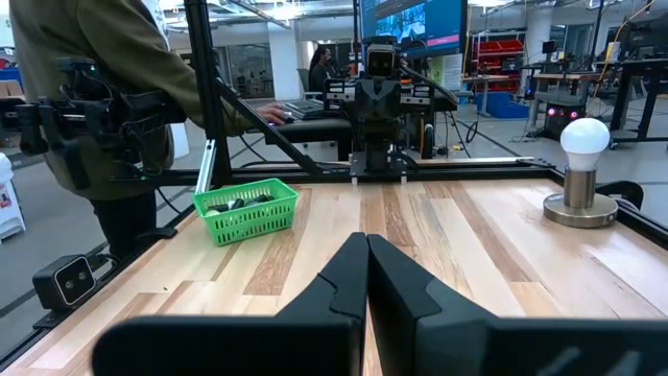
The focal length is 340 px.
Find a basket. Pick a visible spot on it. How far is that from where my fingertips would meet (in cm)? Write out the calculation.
Where the fingertips would meet: pixel (367, 246), depth ~ 10.9 cm
Basket: pixel (240, 224), depth ~ 52.1 cm
Ahead = object depth - fingertip depth = 52.1 - 10.9 = 41.2 cm
Right of the fingertips ~ -15.5 cm
Down from the fingertips ~ 3.6 cm
Total distance = sqrt(ahead**2 + right**2 + down**2) = sqrt(41.2**2 + (-15.5)**2 + 3.6**2) = 44.2 cm
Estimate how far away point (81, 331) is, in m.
0.351
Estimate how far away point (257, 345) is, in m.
0.034
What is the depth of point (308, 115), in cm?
125.1
